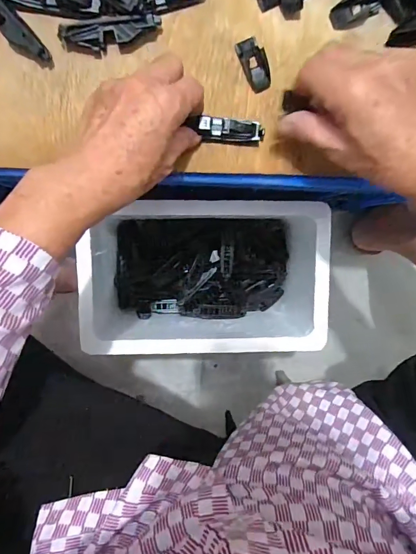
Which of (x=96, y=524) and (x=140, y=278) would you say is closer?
(x=96, y=524)

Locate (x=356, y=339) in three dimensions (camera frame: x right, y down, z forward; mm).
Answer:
(264, 111, 681)

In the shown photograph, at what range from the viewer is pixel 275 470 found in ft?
1.021

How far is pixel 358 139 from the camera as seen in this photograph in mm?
260

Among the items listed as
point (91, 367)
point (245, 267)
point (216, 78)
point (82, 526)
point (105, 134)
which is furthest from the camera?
point (91, 367)

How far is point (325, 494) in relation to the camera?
0.299 meters

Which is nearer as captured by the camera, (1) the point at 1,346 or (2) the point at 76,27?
(1) the point at 1,346

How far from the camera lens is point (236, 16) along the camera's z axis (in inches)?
12.84

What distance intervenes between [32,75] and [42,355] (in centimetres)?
24.6

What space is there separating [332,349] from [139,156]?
543mm

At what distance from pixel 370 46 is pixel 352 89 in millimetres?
117

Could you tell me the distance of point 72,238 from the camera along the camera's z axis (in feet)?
0.793

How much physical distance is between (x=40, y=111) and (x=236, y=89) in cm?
17.0

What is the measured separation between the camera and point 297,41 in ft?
1.090

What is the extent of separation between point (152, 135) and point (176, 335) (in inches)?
11.96

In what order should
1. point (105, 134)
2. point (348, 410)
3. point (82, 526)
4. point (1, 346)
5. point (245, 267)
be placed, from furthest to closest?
point (245, 267) → point (348, 410) → point (82, 526) → point (105, 134) → point (1, 346)

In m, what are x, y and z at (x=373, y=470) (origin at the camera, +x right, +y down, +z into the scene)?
(0.142, 0.167, 0.329)

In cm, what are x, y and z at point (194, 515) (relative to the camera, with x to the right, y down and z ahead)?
(-0.9, 16.3, 26.2)

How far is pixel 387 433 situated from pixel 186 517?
0.635 feet

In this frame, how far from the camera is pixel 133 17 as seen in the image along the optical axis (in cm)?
30.6

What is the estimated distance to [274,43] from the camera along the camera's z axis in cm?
33.0

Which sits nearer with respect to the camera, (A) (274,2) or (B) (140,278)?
(A) (274,2)

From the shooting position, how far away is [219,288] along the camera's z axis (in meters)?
0.588
